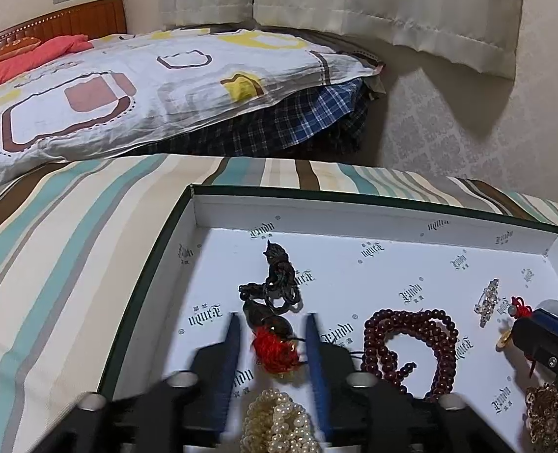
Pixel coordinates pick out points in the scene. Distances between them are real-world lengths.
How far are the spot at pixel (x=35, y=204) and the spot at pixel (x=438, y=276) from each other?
36.2 cm

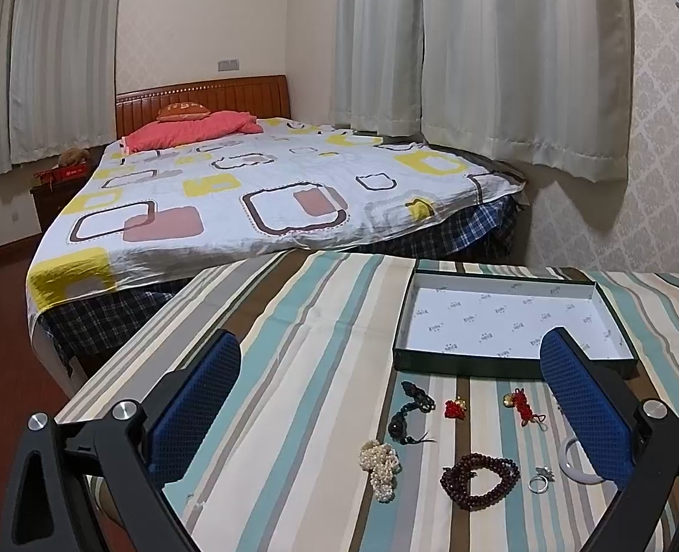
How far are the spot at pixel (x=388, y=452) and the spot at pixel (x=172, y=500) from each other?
22.5 cm

